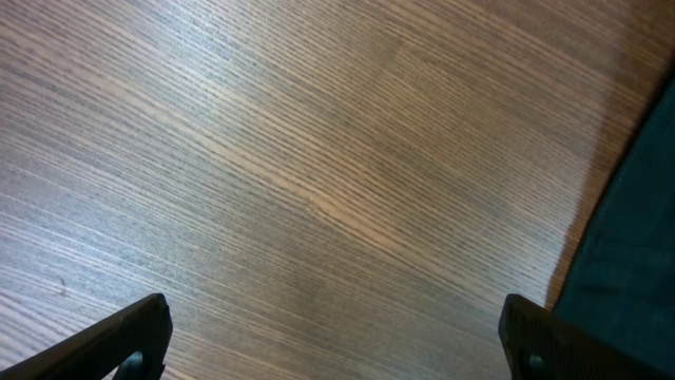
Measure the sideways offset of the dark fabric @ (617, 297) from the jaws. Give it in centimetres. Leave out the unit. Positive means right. +17
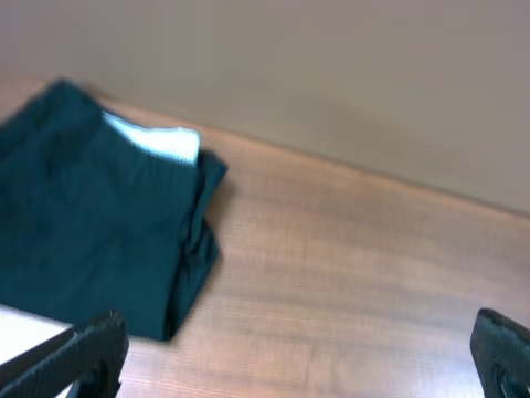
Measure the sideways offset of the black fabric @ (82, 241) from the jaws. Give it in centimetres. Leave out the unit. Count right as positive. -24
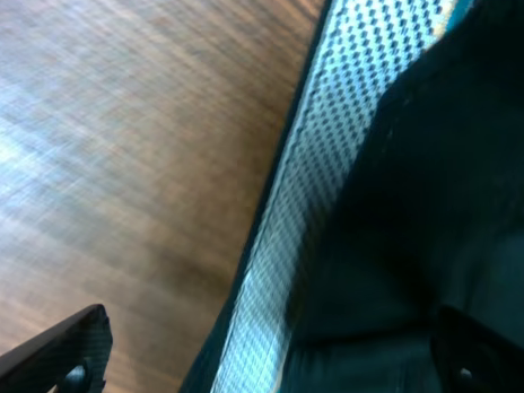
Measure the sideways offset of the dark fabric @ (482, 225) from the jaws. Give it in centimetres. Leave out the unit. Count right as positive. +7
